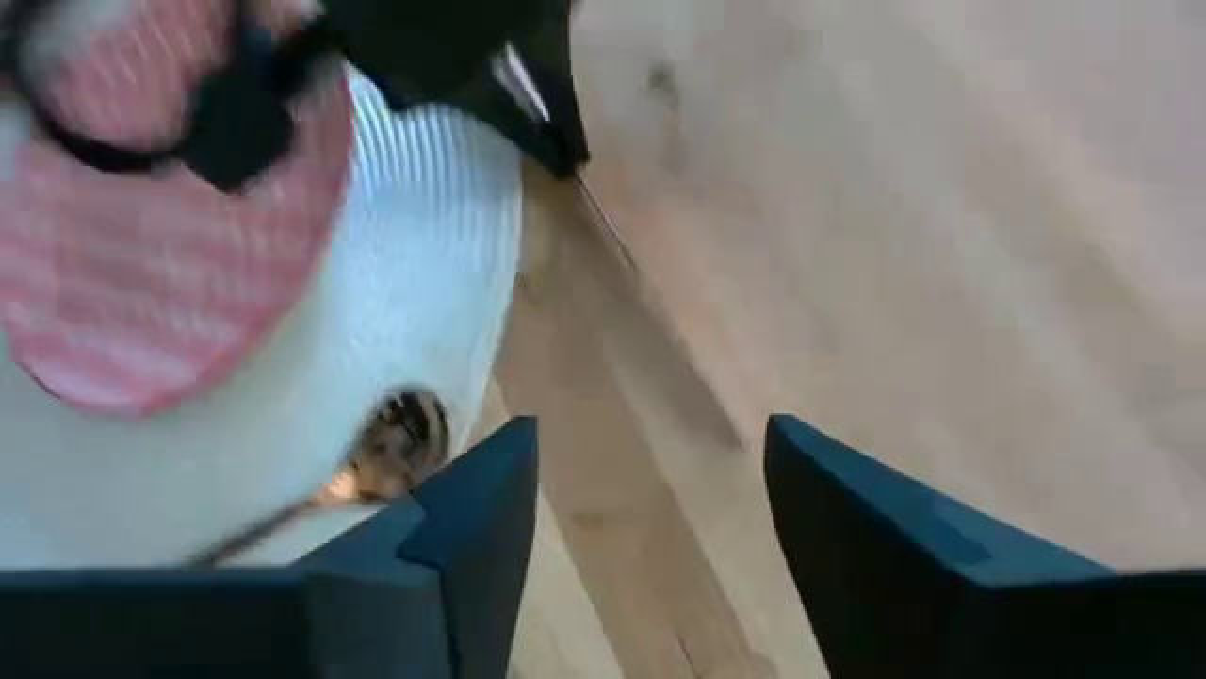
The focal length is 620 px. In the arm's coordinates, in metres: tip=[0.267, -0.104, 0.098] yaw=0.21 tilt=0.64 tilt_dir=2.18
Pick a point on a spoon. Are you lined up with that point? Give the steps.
Spoon: at (387, 444)
Going straight down, the gripper lands at: (724, 463)
Gap right in the image: about -0.130 m
Gap up in the image: about 0.008 m
Image right, in the arm's axes = (cos(yaw), sin(yaw)) = (cos(0.21), sin(0.21)) = (0.978, 0.208)
Image up, in the arm's axes = (-sin(yaw), cos(yaw)) = (-0.208, 0.978)
Move = gap right * image right + gap up * image up = -0.130 * (0.978, 0.208) + 0.008 * (-0.208, 0.978) = (-0.129, -0.019) m
New position = tip + move = (0.267, -0.104) + (-0.129, -0.019) = (0.138, -0.123) m
Distance to move = sqrt((-0.129)^2 + (-0.019)^2) = 0.130 m
Lined up (within 0.02 m)? 0.130 >= 0.02, so no
